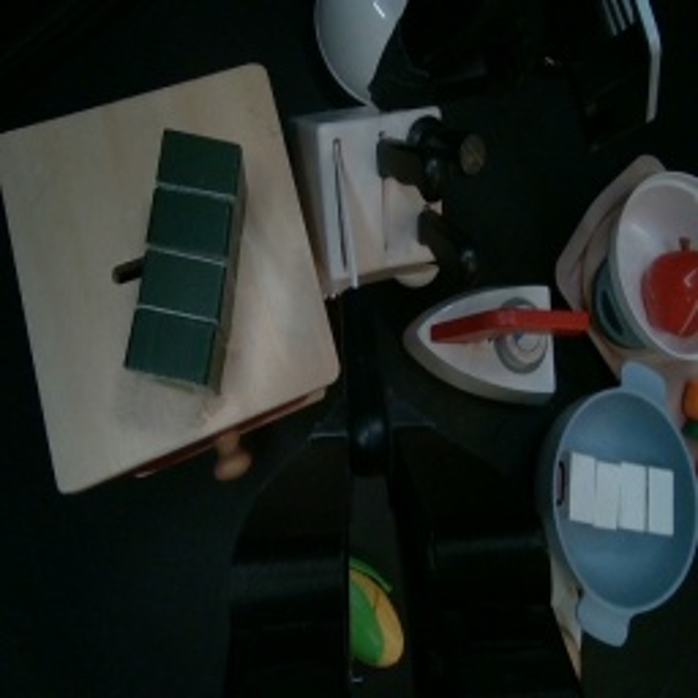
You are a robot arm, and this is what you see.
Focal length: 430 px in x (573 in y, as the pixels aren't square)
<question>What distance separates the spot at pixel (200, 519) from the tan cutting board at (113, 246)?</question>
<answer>Approximately 6.3 inches.</answer>
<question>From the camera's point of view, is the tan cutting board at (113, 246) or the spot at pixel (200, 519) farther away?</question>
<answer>The spot at pixel (200, 519).</answer>
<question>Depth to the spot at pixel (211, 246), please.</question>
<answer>Approximately 7.4 inches.</answer>
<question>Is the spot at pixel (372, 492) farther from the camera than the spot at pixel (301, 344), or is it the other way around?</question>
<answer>The spot at pixel (372, 492).</answer>
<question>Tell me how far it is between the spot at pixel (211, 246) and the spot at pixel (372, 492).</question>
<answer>Approximately 7.8 inches.</answer>
